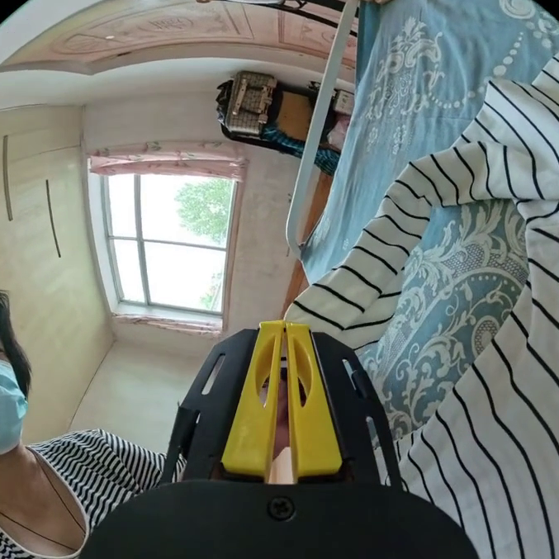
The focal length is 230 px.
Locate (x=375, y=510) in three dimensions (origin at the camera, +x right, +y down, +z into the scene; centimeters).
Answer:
(2.3, 5.1, 3.2)

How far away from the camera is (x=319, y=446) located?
0.184ft

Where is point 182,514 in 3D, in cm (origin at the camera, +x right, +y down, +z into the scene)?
(-2.3, 5.0, 3.1)

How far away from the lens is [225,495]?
1.45 inches

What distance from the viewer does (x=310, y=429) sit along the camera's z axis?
61 millimetres

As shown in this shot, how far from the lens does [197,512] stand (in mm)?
32

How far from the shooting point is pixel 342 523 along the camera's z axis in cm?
3.0

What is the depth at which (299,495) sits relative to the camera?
37 mm

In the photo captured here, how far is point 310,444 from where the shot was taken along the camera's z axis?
0.185ft

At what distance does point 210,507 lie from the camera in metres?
0.034

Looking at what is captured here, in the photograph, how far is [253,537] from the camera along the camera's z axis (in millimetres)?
28
